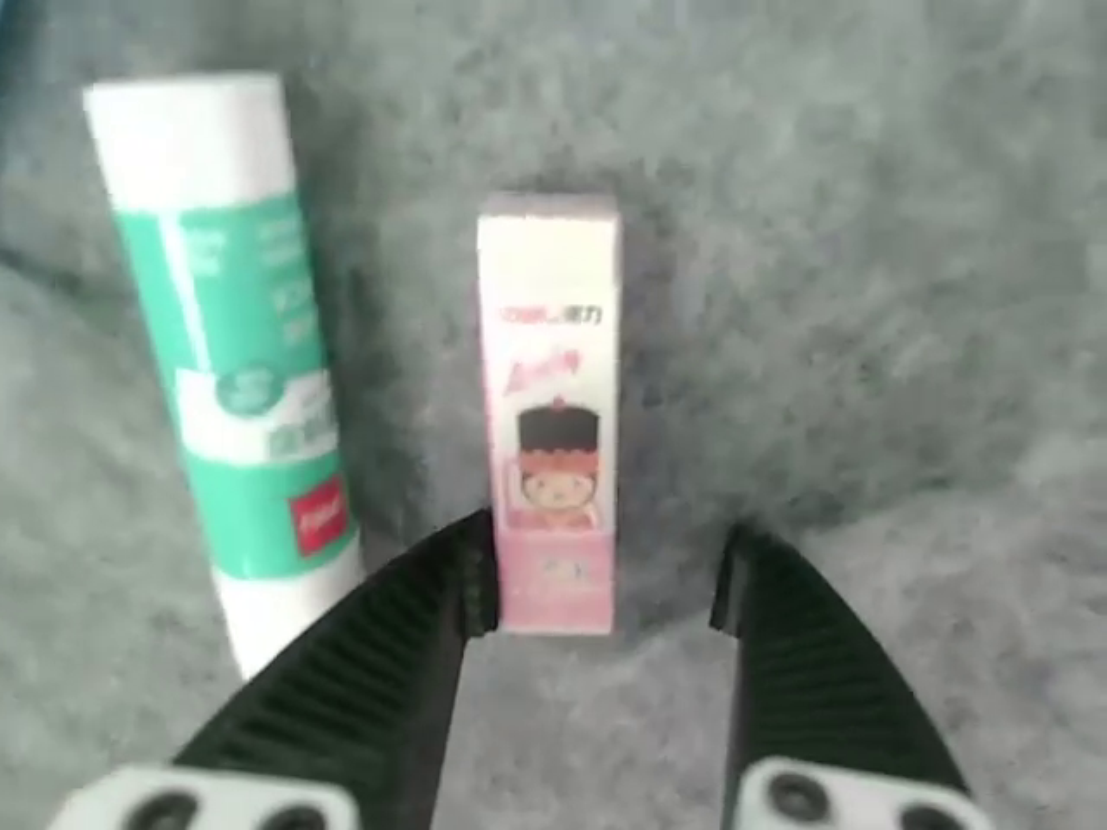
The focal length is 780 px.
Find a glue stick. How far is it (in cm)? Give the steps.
Position in the image: (227, 363)
Opposite edges: (162, 382), (320, 339)
Apparent size = sqrt((320 - 162)^2 + (382 - 339)^2) = 164 px
True size ≈ 2.0 cm
Depth = focal length * true size / apparent size = 780 * 2.0 / 164 = 9.5 cm
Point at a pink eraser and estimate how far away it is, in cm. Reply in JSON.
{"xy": [549, 434], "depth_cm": 10.0}
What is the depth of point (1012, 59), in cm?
9.3
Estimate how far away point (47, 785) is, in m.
0.153
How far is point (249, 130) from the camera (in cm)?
8.9
